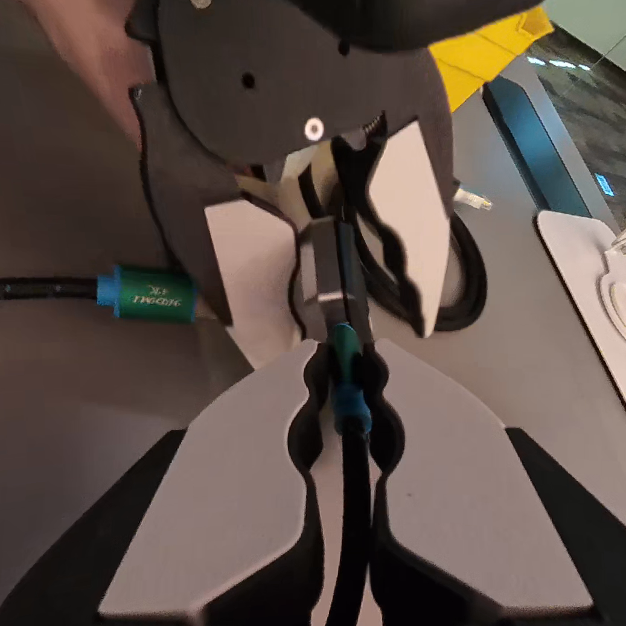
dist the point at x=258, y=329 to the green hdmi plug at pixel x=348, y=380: 5.3 centimeters.
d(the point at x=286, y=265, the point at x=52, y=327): 8.9 centimeters.
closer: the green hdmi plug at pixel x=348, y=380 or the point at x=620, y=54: The green hdmi plug at pixel x=348, y=380.
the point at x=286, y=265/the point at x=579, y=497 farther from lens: The point at x=286, y=265.
